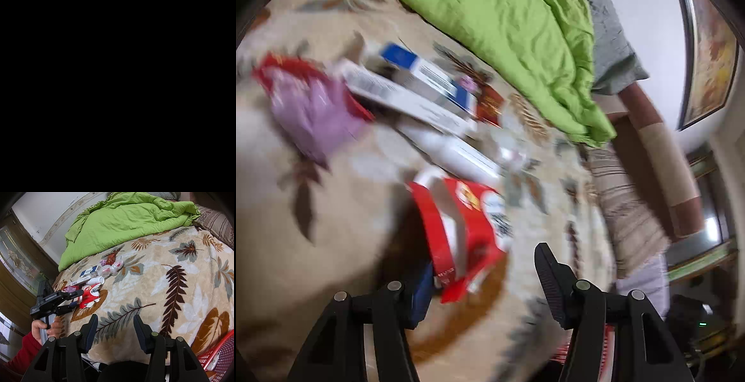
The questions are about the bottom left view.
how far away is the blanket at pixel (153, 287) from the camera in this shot Its depth is about 20.9 cm.
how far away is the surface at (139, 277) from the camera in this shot Its depth is about 25.3 cm.
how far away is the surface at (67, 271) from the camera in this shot Its depth is about 68.9 cm.
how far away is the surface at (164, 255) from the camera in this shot Its depth is about 25.7 cm.
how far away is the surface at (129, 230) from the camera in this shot Its depth is about 46.3 cm.
